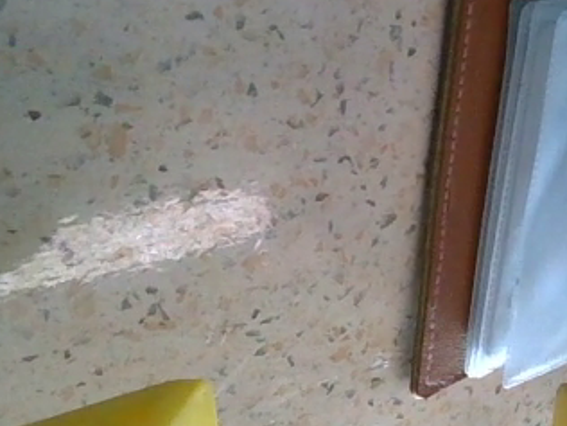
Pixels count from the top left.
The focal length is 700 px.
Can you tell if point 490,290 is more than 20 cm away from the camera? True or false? False.
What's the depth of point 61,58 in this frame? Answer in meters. 0.105
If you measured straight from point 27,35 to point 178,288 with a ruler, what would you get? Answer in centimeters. 5.2
